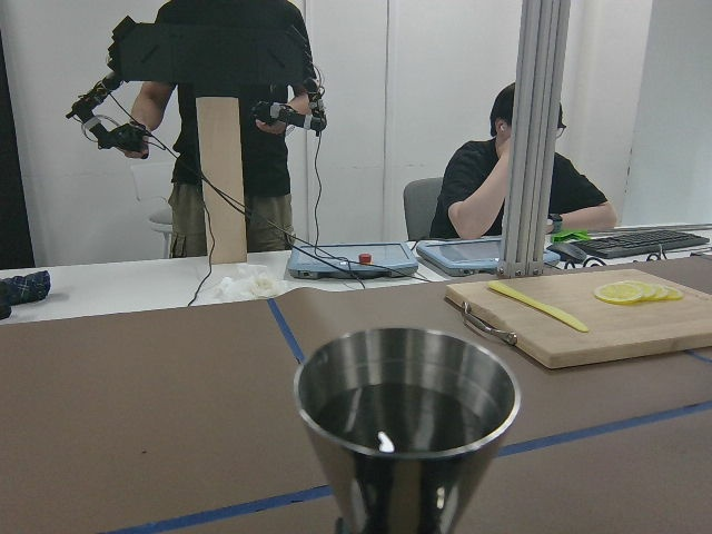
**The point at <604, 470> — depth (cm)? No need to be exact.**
37 cm.

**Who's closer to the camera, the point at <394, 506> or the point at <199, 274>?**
The point at <394, 506>.

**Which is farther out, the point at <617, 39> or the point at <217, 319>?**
The point at <617, 39>.

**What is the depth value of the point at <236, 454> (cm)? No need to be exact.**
38 cm.

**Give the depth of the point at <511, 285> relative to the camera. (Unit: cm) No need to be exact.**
72 cm.

